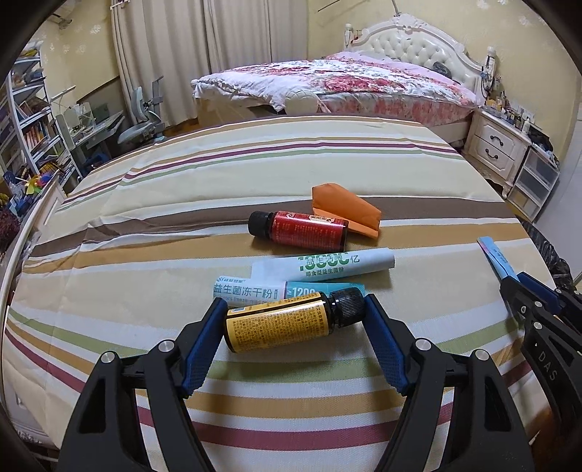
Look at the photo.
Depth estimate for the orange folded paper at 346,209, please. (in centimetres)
About 16.8 centimetres.
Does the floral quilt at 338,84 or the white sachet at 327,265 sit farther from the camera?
The floral quilt.
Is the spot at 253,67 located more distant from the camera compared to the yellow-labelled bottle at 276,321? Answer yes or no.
Yes.
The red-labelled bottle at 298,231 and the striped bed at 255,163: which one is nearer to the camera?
The red-labelled bottle.
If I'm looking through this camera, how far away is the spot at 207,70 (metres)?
About 1.896 metres.
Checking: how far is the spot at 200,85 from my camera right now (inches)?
About 52.3 inches.
